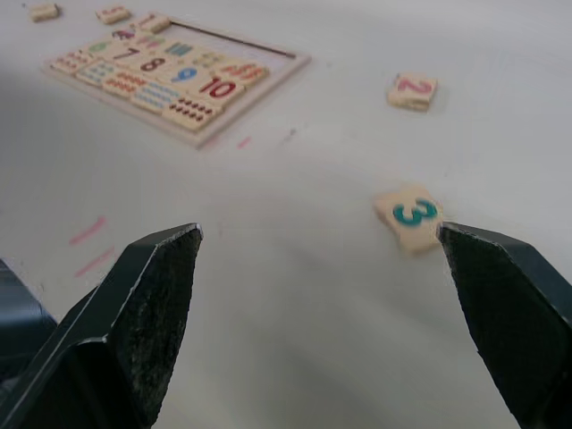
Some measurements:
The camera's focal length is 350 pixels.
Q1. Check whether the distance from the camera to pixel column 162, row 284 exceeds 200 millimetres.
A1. No.

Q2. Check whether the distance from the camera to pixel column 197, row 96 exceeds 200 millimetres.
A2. Yes.

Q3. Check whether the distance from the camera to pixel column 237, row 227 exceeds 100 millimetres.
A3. Yes.

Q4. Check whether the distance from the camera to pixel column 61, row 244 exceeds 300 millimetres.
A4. No.

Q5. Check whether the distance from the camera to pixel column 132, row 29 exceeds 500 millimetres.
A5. No.

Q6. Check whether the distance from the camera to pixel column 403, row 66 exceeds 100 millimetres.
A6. Yes.

